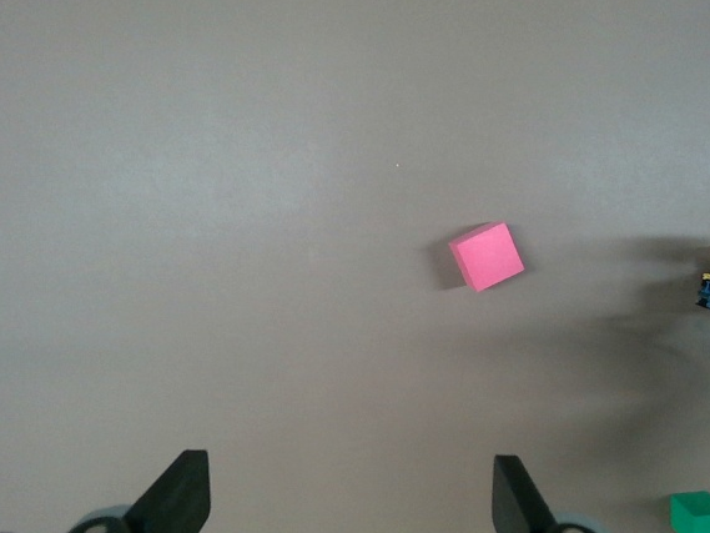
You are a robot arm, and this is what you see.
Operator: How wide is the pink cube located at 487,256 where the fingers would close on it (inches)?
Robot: 2.5
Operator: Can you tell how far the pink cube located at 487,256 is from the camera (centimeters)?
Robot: 54.0
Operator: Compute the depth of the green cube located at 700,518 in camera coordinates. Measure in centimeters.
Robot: 60.7
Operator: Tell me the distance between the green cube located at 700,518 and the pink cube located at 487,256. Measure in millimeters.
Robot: 438
